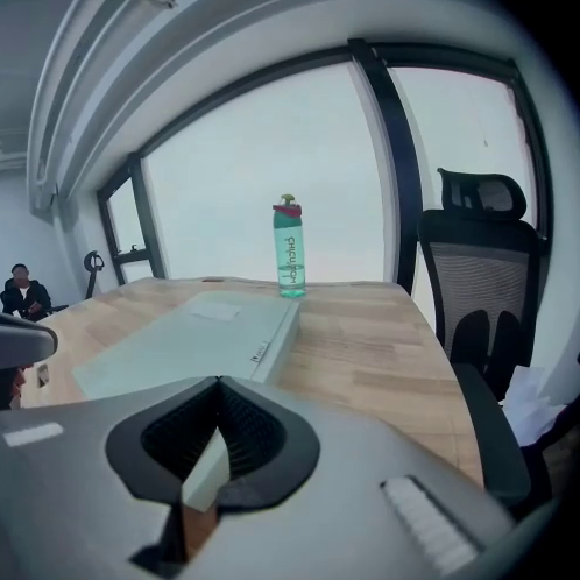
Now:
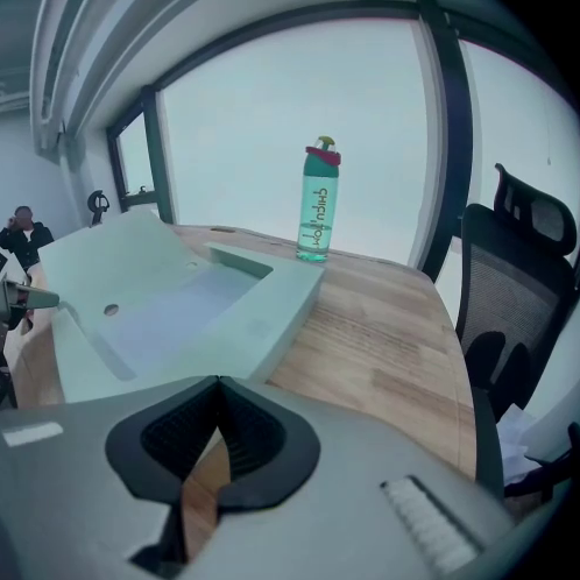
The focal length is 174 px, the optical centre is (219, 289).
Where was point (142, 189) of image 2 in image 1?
[134, 247]
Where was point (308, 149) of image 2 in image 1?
[274, 207]
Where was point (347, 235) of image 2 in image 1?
[320, 271]
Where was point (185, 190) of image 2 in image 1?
[174, 246]
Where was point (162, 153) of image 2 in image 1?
[150, 214]
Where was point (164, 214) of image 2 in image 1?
[156, 270]
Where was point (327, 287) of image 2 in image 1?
[308, 316]
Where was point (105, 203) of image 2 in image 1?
[100, 262]
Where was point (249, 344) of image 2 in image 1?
[248, 365]
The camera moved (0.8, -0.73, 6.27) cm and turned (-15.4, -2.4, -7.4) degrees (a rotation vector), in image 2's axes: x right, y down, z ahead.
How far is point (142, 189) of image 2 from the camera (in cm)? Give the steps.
Match in image 1: (134, 247)
Lens distortion: too large to triangulate
Depth by eye ≈ 153.1 cm
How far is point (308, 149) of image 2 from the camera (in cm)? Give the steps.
Match in image 1: (274, 207)
Lens distortion: too large to triangulate
Depth by eye ≈ 27.8 cm
